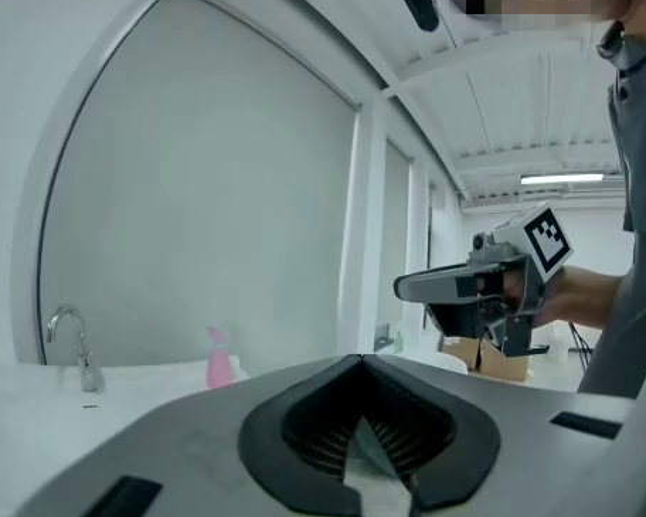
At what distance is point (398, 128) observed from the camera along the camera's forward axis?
5.815 feet

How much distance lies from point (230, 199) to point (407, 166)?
6.578ft

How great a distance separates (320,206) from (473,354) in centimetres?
251.8

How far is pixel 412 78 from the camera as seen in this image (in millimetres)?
1265

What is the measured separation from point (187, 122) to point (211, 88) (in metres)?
0.228

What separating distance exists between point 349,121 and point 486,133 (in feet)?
5.729

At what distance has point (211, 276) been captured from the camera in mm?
926

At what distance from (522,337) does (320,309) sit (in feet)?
4.149

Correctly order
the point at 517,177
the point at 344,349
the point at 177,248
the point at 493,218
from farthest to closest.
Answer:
1. the point at 493,218
2. the point at 517,177
3. the point at 344,349
4. the point at 177,248

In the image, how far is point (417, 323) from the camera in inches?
80.41

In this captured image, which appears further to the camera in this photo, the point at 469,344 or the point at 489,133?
the point at 469,344

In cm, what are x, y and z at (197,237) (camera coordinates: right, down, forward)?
(-54.3, -8.8, 87.9)

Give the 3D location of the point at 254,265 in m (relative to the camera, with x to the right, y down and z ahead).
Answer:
(-0.344, 0.036, 1.066)

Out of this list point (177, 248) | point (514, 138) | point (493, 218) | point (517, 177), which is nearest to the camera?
point (177, 248)

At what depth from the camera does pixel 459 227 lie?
332.7cm

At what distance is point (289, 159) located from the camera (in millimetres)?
1179

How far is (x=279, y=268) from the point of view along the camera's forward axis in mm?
1164

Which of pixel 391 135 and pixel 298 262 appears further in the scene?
pixel 391 135

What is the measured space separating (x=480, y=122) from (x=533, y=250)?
261.2 cm

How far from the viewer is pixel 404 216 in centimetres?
215.1

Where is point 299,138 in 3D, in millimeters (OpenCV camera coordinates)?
(-158, -733, 1212)

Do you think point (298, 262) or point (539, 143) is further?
point (539, 143)

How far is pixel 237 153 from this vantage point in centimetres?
97.0
